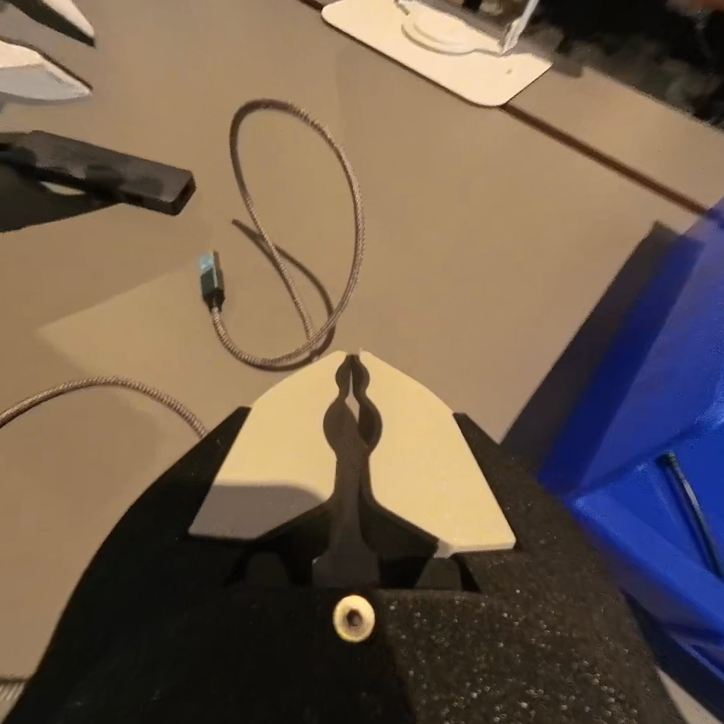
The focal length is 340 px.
What's the distance to pixel (619, 561) from the camera position? No need to be exact. Don't use digits.
Answer:
five inches
How far away from the viewer does pixel (215, 103) sit? No need to be exact. Don't use digits.
Answer:
eleven inches
Estimate how far pixel (215, 103) lies from pixel (371, 109) in the physical scene. No need to be exact. Don't use digits.
Answer:
five inches
which one is more distant pixel (240, 159) or pixel (419, 428)
Answer:
pixel (240, 159)
Taking pixel (164, 294) as the closer one, how much farther is pixel (371, 109)? No need to be exact. Don't use digits.
Answer:
five inches
Say the depth of pixel (34, 177). No need to be exact. Don't use digits.
Answer:
nine inches
